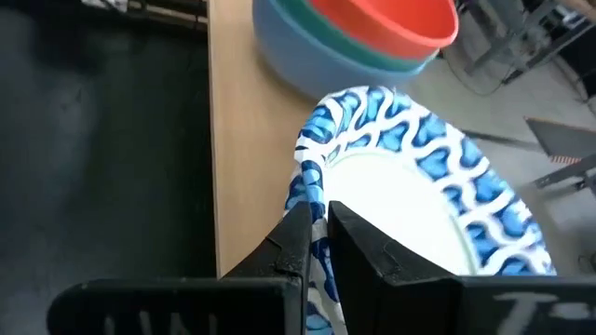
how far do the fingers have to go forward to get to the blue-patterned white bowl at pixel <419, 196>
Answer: 8.8 cm
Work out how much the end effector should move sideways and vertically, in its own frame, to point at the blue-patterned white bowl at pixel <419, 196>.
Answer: right: 7.2 cm / down: 3.4 cm
